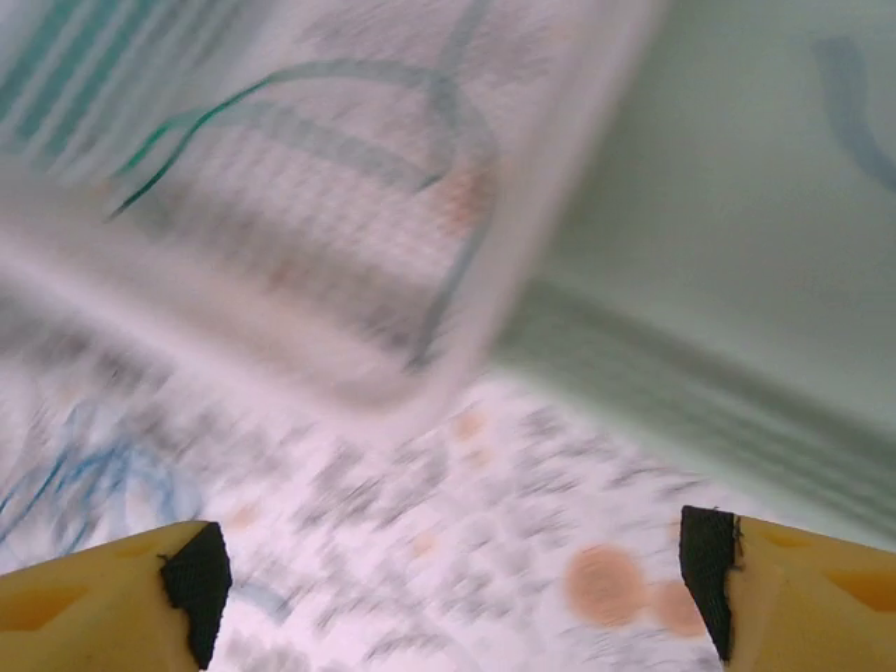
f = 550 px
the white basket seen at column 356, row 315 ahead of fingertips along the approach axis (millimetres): 213
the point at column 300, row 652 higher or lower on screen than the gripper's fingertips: lower
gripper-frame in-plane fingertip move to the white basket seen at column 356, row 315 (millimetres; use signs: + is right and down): -53, 48
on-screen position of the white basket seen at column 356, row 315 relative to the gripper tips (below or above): above
